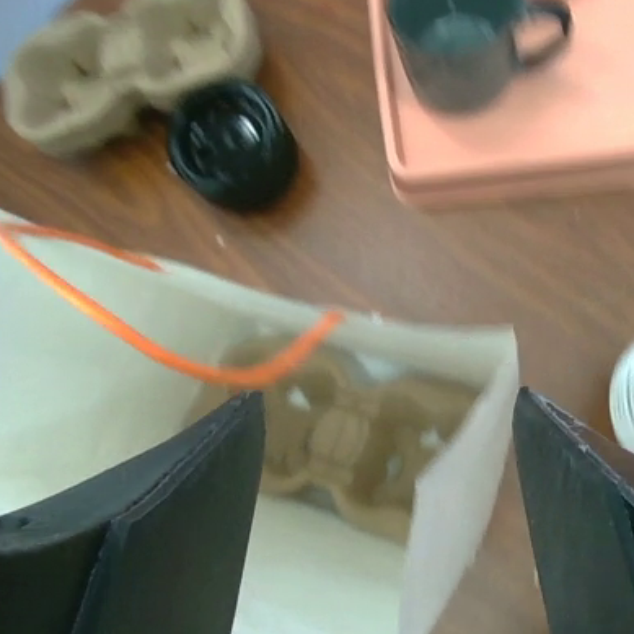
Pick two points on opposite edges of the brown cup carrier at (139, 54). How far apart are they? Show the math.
Physical size ≈ 22.3 cm
Endpoints: (5, 114), (248, 7)
Apparent size = √((248 - 5)² + (114 - 7)²) = 266 px
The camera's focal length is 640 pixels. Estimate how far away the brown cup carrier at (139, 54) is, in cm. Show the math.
Depth = focal length × physical size / apparent size = 640 × 22.3 / 266 = 53.7 cm
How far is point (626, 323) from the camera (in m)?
0.454
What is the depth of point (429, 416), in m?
0.467
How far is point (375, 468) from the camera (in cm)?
45.0
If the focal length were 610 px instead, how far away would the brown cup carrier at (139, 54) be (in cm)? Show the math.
Depth = focal length × physical size / apparent size = 610 × 22.3 / 266 = 51.1 cm
